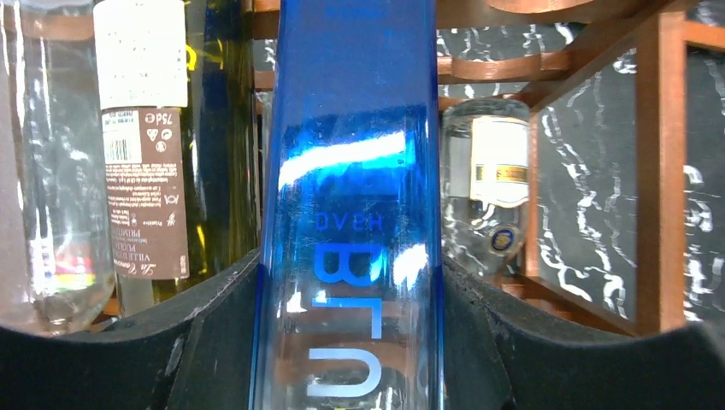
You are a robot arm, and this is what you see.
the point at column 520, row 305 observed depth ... 8.7 centimeters
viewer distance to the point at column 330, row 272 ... 11.4 centimeters
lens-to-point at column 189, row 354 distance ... 7.4 centimeters
